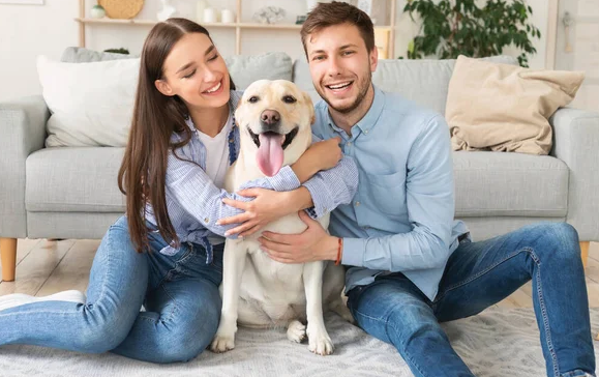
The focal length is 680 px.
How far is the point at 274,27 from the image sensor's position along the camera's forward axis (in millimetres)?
5303

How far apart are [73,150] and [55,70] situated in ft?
1.67

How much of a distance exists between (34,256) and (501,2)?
403cm

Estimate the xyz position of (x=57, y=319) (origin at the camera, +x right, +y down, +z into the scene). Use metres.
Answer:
(-0.59, 0.32, 1.65)

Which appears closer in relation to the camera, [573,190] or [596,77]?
[573,190]

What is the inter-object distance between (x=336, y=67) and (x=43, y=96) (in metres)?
1.76

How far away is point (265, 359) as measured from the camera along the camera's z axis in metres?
1.77

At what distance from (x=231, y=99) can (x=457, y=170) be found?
113 cm

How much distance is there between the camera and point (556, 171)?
8.89ft

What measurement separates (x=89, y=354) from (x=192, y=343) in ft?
0.99

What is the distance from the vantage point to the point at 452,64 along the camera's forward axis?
10.8 ft

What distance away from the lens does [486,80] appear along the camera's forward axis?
3051mm

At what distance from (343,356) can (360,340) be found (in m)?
0.13

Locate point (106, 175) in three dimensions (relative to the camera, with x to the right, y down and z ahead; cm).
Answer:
(-74, -5, 258)

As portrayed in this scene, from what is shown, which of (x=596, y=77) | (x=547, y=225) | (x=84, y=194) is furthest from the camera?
(x=596, y=77)

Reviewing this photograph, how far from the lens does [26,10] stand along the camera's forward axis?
17.1ft

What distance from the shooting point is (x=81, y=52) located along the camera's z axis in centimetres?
325

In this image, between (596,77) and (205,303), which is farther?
(596,77)

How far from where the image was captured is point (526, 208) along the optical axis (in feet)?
8.85

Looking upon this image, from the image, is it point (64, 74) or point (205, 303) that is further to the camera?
point (64, 74)

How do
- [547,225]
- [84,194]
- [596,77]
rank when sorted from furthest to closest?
[596,77], [84,194], [547,225]

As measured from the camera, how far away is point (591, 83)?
18.1 feet

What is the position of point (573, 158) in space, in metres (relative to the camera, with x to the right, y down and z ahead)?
(1.11, -0.12, 2.74)
